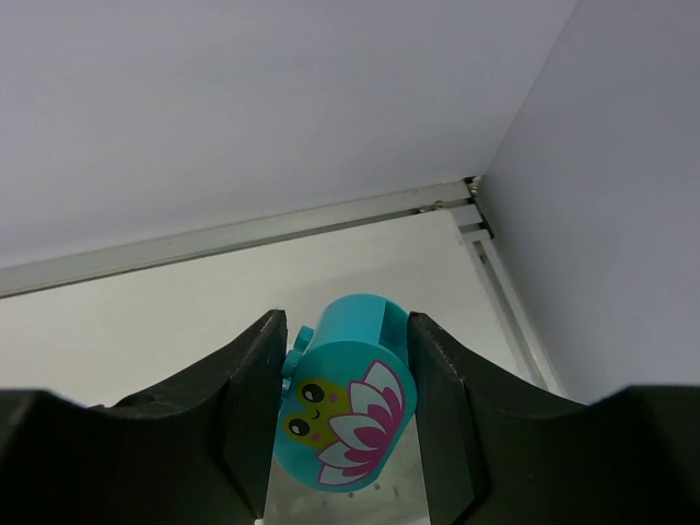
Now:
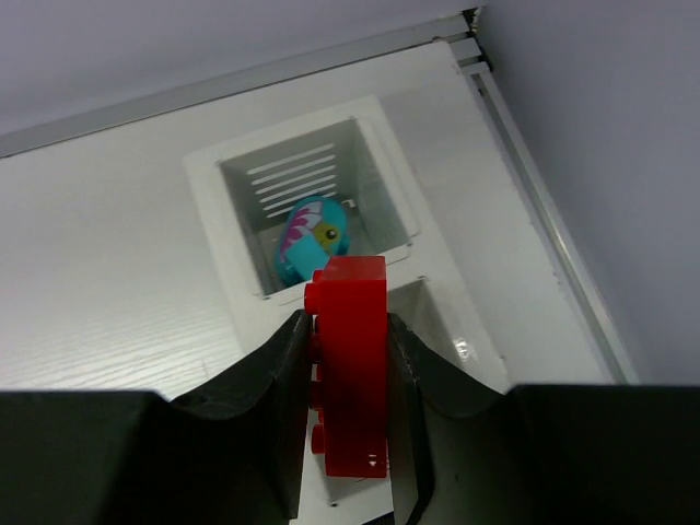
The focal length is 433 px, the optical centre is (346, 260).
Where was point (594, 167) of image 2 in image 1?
[601, 357]
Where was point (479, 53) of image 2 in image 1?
[480, 220]
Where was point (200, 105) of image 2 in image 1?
[196, 259]
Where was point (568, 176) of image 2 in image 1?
[572, 357]
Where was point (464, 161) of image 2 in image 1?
[467, 337]
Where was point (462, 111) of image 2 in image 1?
[464, 282]
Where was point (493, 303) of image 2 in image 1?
hidden
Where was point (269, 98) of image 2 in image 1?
[268, 257]
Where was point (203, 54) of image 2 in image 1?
[206, 208]
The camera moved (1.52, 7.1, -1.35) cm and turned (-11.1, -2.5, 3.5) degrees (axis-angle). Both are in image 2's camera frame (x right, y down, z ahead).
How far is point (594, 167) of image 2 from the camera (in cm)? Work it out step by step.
Match in image 1: (601, 357)
Lens distortion: small
Corrected for the turn = (601, 357) rotated by (11.1, 2.5, -3.5) degrees = (624, 257)
Disparity in y = 257 - 167 = 90 px
Pixels from centre = 257 - 260 = -3 px
Depth = (focal length × move down - pixels from centre × move ahead) / disparity = (433 × 7.1 - (-3) × (-1.35)) / 90 = (3074.3 - 4.05) / 90 = 3070.25 / 90 = 34.1 cm
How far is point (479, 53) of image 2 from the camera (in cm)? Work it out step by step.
Match in image 1: (480, 220)
Lens distortion: small
Corrected for the turn = (480, 220) rotated by (11.1, 2.5, -3.5) degrees = (501, 122)
Disparity in y = 122 - 53 = 69 px
Pixels from centre = 122 - 260 = -138 px
Depth = (focal length × move down - pixels from centre × move ahead) / disparity = (433 × 7.1 - (-138) × (-1.35)) / 69 = (3074.3 - 186.3) / 69 = 2888 / 69 = 41.9 cm
